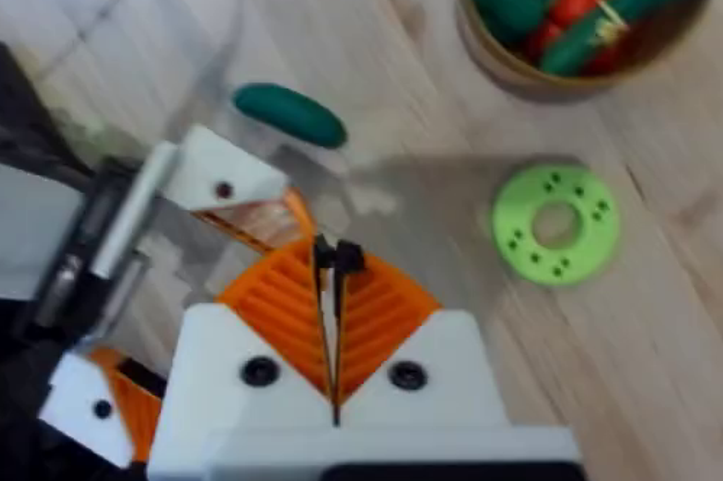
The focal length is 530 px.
Quick one: is the green disc @ <546, 186> under 40 mm wide? Return a boolean. -> False
